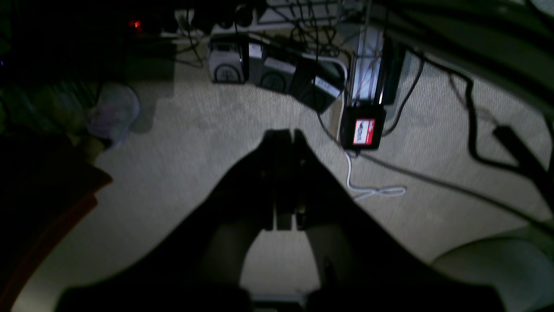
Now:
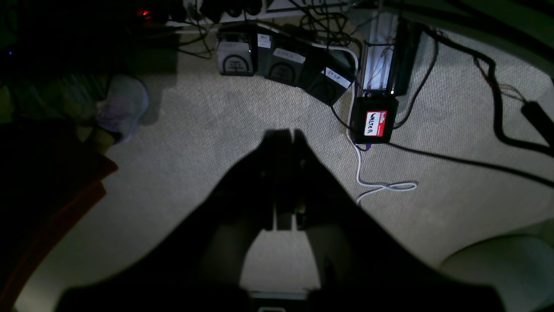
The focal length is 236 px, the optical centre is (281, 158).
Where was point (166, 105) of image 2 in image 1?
[157, 112]
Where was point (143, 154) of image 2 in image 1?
[134, 160]
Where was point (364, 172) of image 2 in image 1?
[354, 177]
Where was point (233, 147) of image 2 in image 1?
[225, 153]
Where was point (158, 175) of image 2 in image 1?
[150, 180]
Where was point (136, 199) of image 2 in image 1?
[128, 204]
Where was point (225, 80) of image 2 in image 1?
[217, 88]
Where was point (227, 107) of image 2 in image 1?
[218, 114]
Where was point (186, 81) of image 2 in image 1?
[178, 89]
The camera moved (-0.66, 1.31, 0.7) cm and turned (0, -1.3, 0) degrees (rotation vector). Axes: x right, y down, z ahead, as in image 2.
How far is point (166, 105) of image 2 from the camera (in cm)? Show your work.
In image 1: (157, 112)
Lens distortion: small
Without the rotation = (157, 112) rotated by (0, 1.3, 0) degrees = (164, 113)
Parallax in y = 113 - 105 = 8 px, too small to triangulate
Depth: about 45.9 cm
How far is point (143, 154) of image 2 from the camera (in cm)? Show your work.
In image 1: (134, 160)
Lens distortion: small
Without the rotation = (134, 160) rotated by (0, 1.3, 0) degrees = (141, 160)
Parallax in y = 160 - 154 = 6 px, too small to triangulate
Depth: about 53.5 cm
